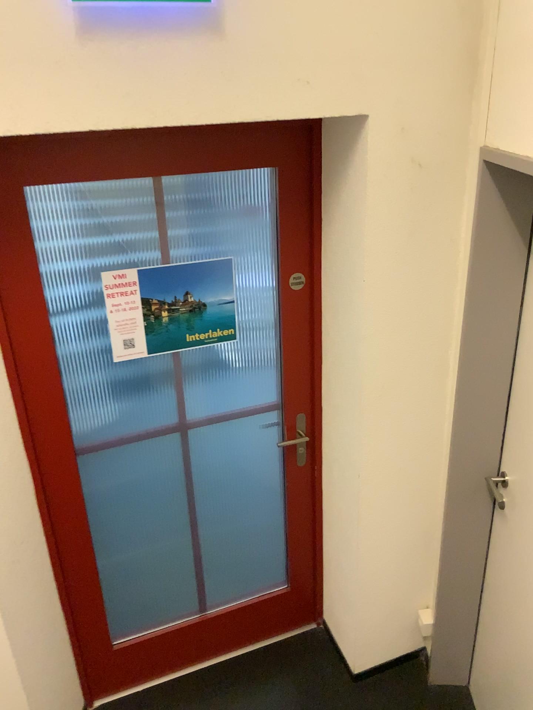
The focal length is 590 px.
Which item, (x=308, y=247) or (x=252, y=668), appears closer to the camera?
(x=308, y=247)

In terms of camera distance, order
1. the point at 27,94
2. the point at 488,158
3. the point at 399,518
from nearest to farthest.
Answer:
the point at 27,94
the point at 488,158
the point at 399,518

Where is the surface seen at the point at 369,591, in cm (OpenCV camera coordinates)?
(39, 92, 222)

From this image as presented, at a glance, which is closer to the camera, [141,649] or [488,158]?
[488,158]

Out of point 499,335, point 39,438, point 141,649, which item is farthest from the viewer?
point 141,649

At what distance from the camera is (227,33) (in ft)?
4.44

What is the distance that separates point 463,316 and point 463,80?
0.66m

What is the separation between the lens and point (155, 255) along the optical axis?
5.96ft

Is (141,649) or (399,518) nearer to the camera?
(399,518)

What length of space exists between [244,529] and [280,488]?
22cm

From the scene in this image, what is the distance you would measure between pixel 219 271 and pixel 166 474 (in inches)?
30.9

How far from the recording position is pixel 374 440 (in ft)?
6.49

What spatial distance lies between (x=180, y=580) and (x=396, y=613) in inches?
34.4

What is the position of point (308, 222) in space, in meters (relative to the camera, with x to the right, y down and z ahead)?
(0.14, -0.41, 1.95)

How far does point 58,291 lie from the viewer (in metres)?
1.74

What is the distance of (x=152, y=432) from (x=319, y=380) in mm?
624

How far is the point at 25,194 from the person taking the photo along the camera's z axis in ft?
5.26

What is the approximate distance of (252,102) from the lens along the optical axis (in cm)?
143

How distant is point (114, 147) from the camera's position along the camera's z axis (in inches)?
64.9

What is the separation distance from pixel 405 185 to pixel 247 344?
29.8 inches

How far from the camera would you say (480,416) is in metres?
1.87

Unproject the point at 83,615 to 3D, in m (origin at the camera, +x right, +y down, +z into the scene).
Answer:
(-0.67, 0.99, 2.17)

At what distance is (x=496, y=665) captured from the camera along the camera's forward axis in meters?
1.96
